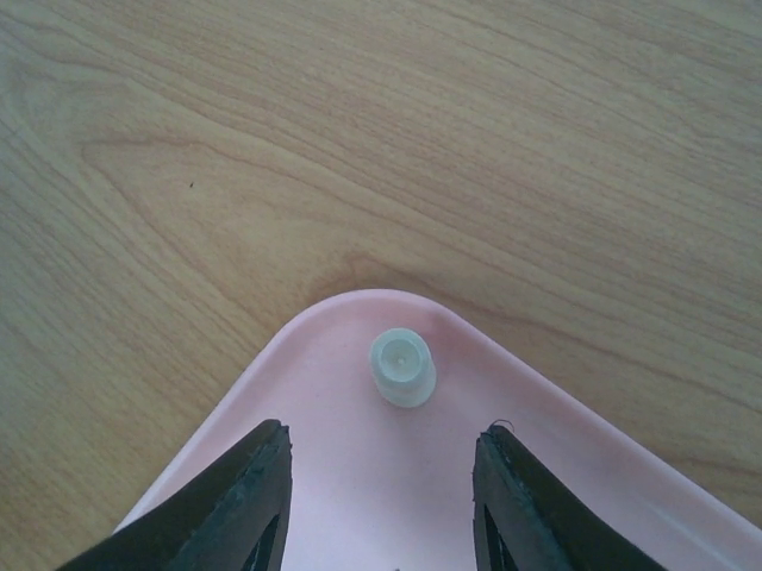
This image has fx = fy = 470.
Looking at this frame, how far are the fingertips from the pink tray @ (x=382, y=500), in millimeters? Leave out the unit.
34
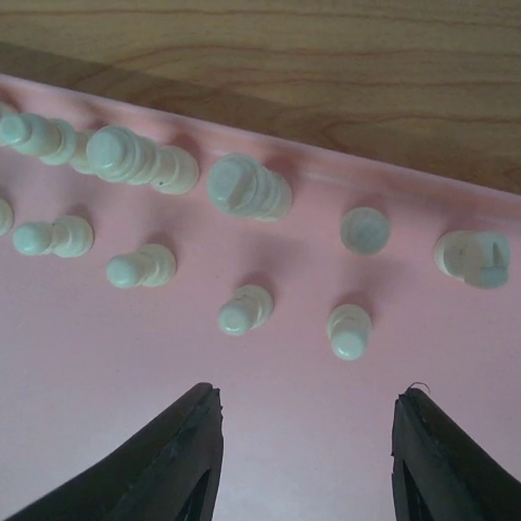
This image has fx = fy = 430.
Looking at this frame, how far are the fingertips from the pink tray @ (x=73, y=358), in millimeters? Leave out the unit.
121
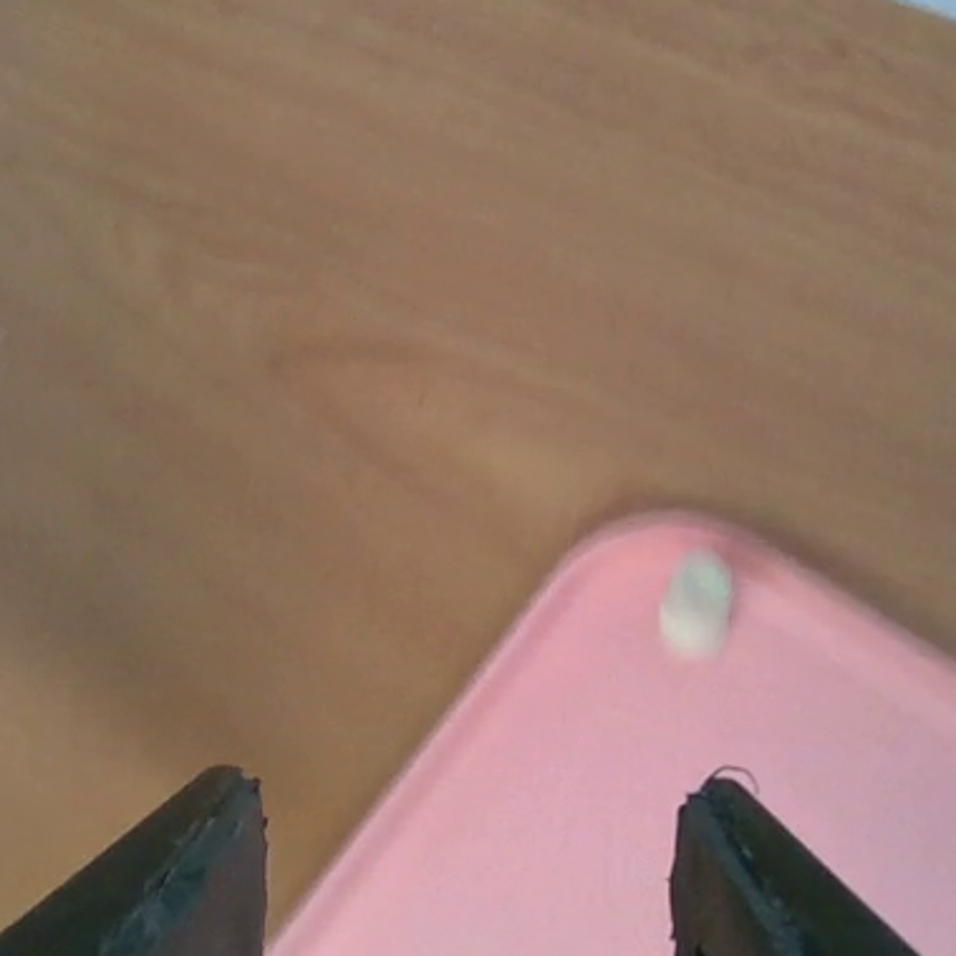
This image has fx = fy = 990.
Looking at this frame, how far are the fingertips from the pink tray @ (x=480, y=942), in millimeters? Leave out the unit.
151
